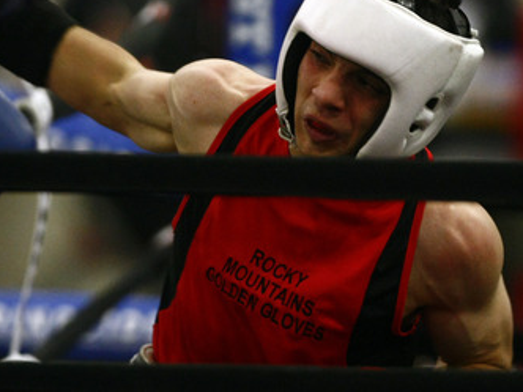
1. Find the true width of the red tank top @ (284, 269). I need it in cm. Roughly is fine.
about 35 cm
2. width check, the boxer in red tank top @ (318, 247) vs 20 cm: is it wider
yes
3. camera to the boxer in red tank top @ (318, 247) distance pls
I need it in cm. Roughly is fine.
about 239 cm
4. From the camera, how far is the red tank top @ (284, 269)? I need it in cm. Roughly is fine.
about 238 cm
